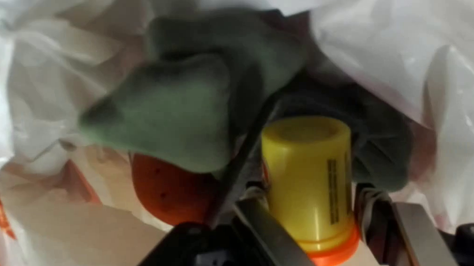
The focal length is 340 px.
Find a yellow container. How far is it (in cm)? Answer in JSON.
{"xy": [305, 142], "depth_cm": 13.3}
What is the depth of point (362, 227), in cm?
16.2
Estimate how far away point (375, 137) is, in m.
0.167
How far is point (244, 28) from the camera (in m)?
0.137
